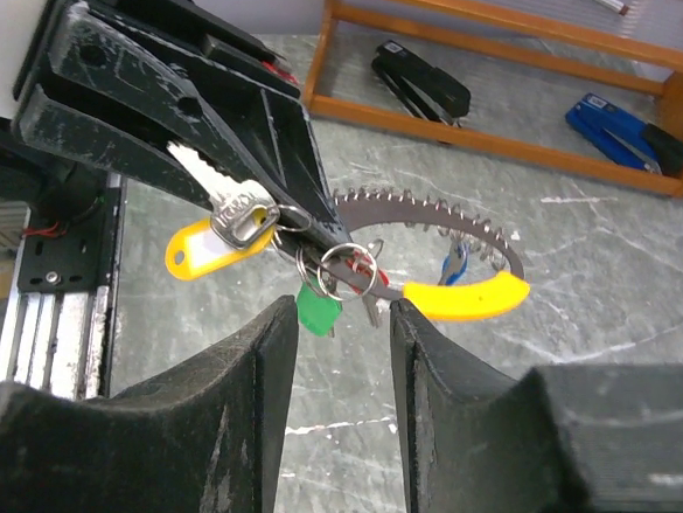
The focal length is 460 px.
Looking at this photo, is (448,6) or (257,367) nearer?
(257,367)

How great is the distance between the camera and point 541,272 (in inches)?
20.18

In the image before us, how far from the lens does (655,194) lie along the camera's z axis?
1.878 ft

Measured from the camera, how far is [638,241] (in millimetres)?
542

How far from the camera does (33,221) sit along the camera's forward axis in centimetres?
46.8

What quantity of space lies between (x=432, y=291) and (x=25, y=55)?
173 mm

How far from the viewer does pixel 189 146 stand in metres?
0.180

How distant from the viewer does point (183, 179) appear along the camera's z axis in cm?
18.2

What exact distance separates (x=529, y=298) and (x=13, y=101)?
1.557 feet

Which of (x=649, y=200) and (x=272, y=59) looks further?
(x=649, y=200)

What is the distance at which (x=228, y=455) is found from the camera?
0.074 metres

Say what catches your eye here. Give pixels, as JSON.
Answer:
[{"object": "keyring", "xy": [467, 297]}]

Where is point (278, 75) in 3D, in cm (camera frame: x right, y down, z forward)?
(-2.9, -8.2, 20.9)

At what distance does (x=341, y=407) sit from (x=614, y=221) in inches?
15.84

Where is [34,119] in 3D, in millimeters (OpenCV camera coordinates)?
(-106, -47, 160)

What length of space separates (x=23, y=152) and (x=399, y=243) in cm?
35.1

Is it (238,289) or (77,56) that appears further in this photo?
(238,289)

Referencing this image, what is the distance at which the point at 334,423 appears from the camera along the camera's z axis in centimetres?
43.0
